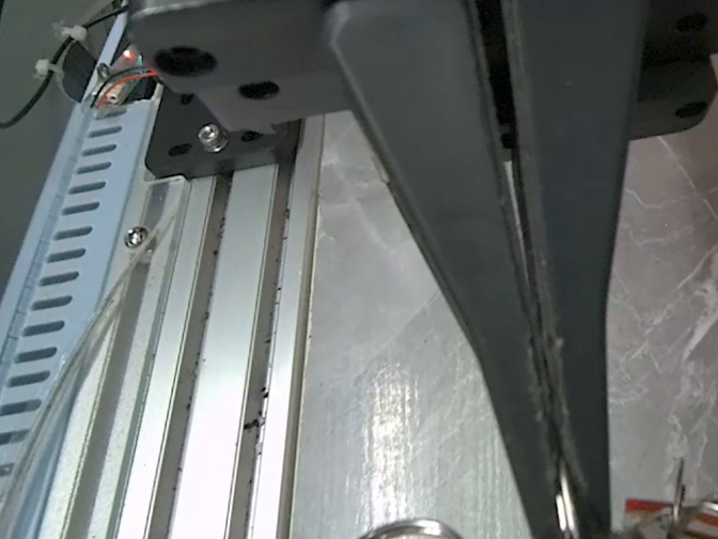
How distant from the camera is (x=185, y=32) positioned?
0.11m

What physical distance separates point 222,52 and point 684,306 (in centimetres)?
20.5

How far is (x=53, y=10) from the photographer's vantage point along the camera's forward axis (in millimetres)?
481

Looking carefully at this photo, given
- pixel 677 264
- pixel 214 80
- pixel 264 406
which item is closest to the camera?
pixel 214 80

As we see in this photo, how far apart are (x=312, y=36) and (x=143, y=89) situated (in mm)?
328

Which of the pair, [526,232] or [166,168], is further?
[166,168]

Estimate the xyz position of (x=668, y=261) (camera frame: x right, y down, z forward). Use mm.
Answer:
(120, -1, 268)

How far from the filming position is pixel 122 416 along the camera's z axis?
0.33 metres

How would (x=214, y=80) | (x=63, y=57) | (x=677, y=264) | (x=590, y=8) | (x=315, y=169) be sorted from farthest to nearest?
(x=63, y=57)
(x=315, y=169)
(x=677, y=264)
(x=214, y=80)
(x=590, y=8)

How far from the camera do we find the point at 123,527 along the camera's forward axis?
1.015 feet

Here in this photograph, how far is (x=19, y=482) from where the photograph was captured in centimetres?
33.1

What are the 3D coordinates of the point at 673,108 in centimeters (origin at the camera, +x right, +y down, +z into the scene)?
(6.5, -3.1, 13.9)

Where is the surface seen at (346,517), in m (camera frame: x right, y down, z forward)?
(0.000, 0.078, 0.277)

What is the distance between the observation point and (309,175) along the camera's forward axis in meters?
0.36

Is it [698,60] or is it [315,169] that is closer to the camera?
[698,60]

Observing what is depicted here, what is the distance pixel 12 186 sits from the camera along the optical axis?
417mm

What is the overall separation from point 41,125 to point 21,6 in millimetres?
103

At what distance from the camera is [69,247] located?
1.258 ft

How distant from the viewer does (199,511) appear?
0.988ft

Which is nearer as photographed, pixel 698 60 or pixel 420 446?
pixel 698 60

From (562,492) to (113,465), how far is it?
0.812 feet

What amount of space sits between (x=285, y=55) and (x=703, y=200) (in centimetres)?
21.6

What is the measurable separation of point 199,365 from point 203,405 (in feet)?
0.06
